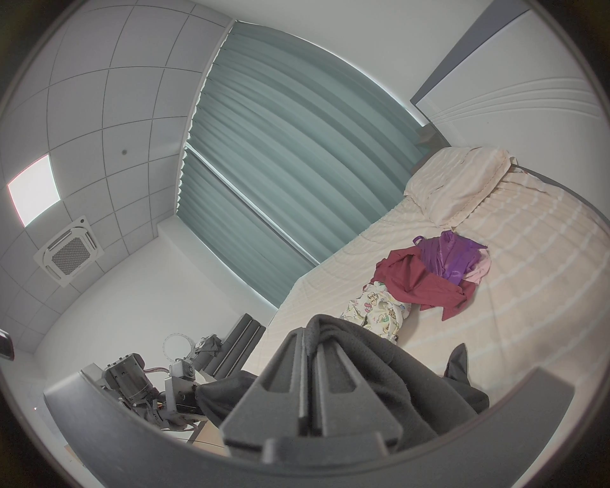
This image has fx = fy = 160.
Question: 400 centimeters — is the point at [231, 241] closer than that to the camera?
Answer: Yes

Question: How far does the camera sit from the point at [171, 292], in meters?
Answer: 2.392

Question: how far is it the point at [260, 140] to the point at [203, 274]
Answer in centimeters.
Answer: 241.2

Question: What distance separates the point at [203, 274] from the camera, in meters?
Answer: 2.660

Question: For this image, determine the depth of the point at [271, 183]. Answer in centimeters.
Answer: 177.1

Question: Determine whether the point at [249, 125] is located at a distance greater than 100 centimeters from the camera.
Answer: Yes

